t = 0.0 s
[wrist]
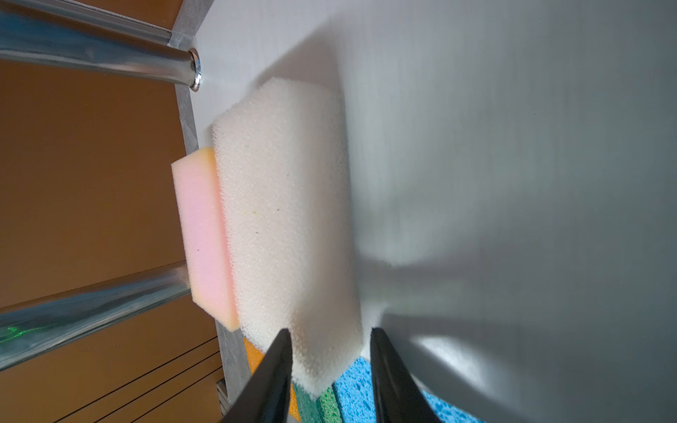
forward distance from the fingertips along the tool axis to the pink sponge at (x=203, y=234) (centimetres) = 6.5
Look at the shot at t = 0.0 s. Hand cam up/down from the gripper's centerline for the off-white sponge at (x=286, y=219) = up
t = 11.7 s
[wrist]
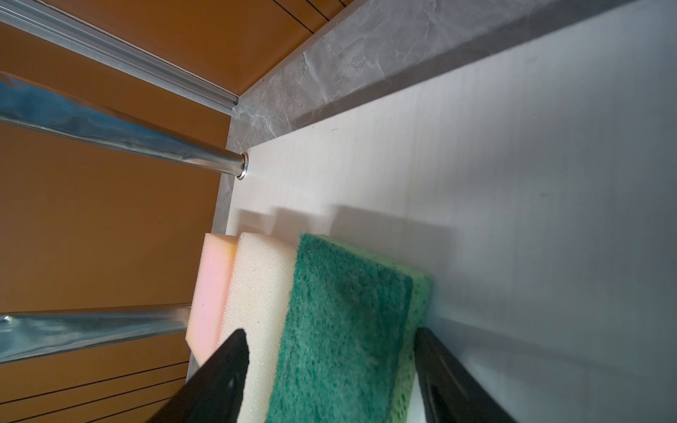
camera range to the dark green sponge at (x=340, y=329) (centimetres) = 10.7
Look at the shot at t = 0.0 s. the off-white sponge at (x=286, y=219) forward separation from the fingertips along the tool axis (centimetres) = 1.6
